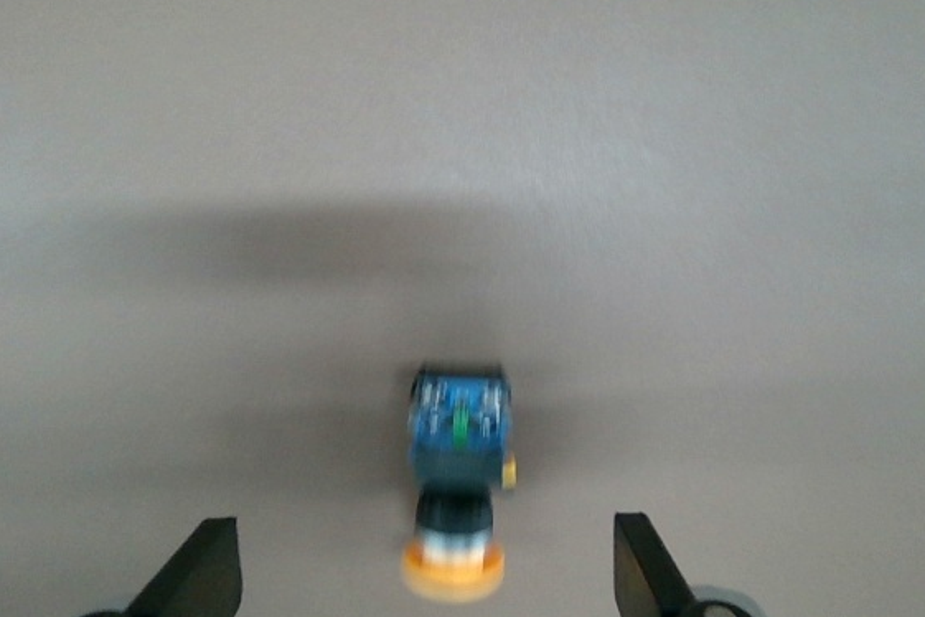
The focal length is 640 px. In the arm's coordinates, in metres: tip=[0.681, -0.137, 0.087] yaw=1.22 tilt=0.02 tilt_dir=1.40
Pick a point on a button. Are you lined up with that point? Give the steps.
Button: pixel (454, 492)
Going straight down, the gripper lands at: (433, 444)
Gap right in the picture ≈ 0.008 m
Gap up in the picture ≈ -0.021 m
Picture right, in the arm's axes = (cos(yaw), sin(yaw)) = (cos(1.22), sin(1.22)) = (0.344, 0.939)
Picture up, in the arm's axes = (-sin(yaw), cos(yaw)) = (-0.939, 0.344)
Move = gap right × picture right + gap up × picture up = 0.008 × (0.344, 0.939) + (-0.021) × (-0.939, 0.344) = (0.022, 0.000) m
Goal = tip + move = (0.681, -0.137) + (0.022, 0.000) = (0.703, -0.137) m
Length of the move = √(0.022² + 0.000²) = 0.022 m
Lined up (within 0.02 m)? 0.022 ≥ 0.02, so no
